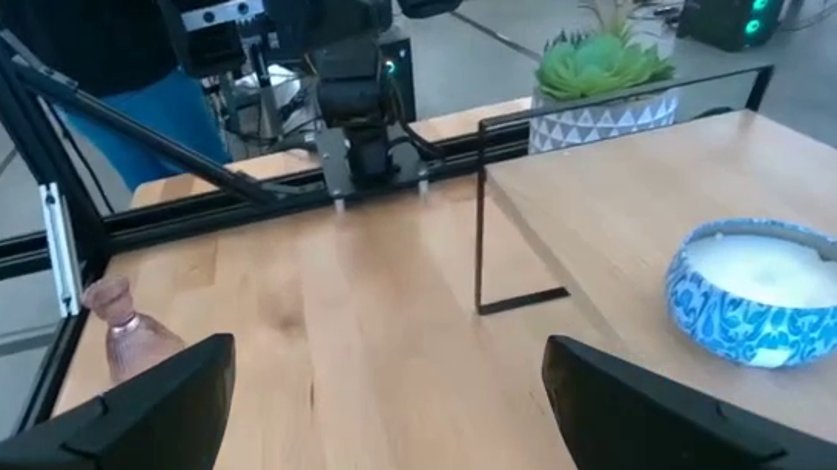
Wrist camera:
> How far are the pincers' tips from the blue-patterned votive holder located at (757, 291)?
I estimate 16.1 centimetres.
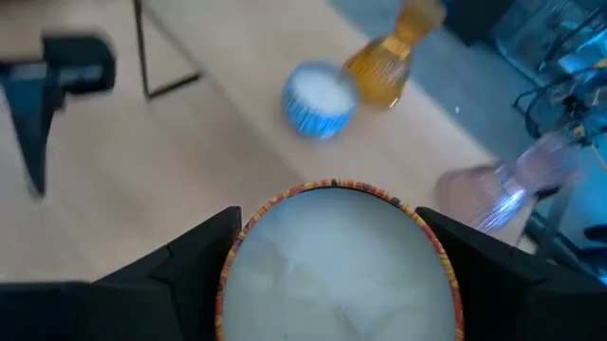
> How far are the pincers' tips from the cream votive?
I estimate 3.0 centimetres.
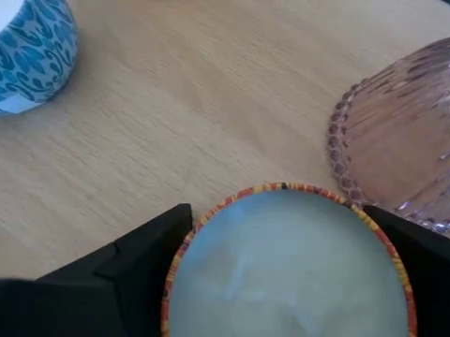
> How far are the pincers' tips from the blue-patterned tin holder located at (8, 47)?
I estimate 10.4 centimetres.
